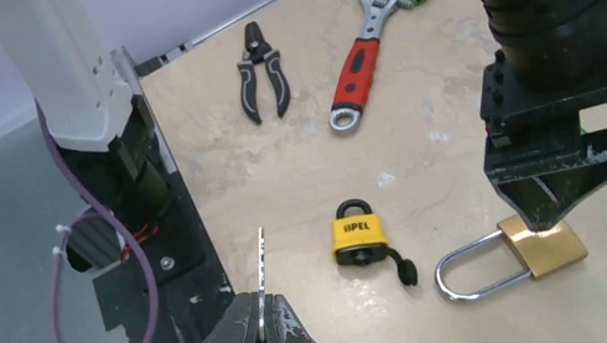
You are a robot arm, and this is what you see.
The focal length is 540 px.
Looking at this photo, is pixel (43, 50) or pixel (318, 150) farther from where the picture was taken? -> pixel (318, 150)
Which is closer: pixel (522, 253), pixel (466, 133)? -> pixel (522, 253)
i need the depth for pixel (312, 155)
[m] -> approximately 0.571 m
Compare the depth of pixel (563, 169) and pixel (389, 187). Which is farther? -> pixel (389, 187)
